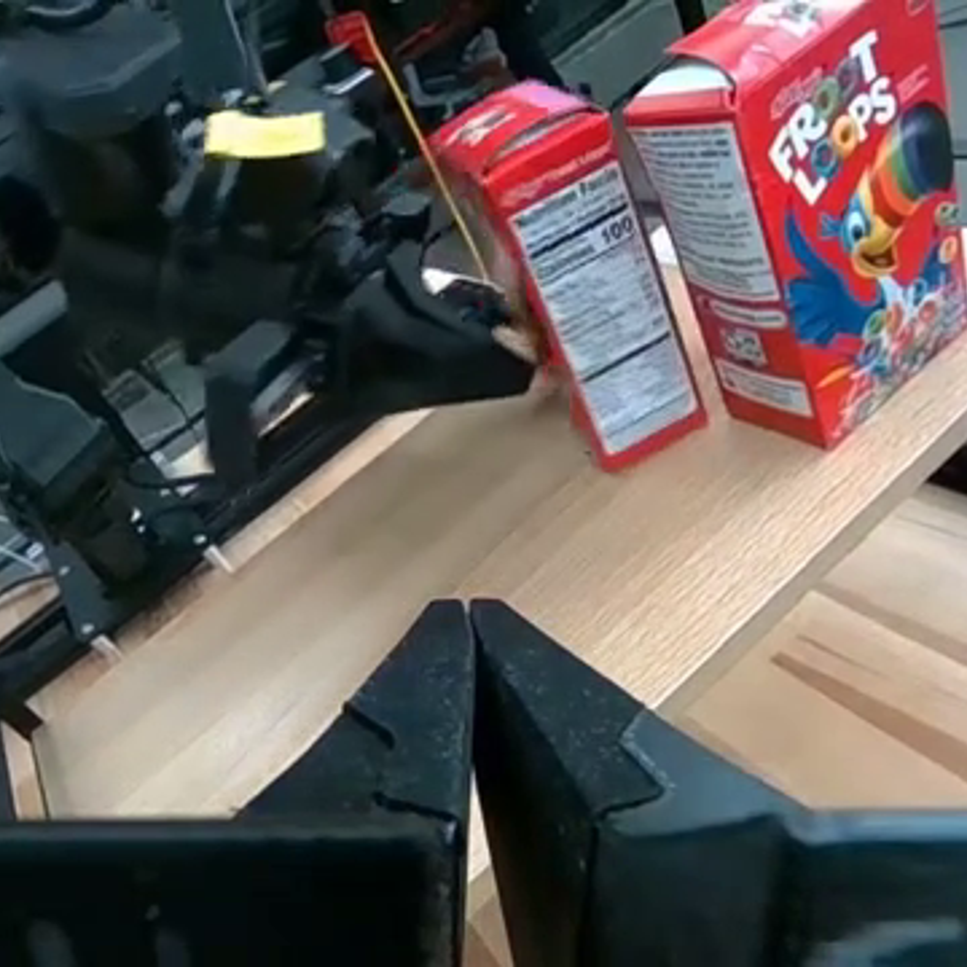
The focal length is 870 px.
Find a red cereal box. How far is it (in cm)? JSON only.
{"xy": [791, 111], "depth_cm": 22.6}
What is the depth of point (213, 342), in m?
0.359
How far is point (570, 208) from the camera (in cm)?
26.7
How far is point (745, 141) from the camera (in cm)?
22.2
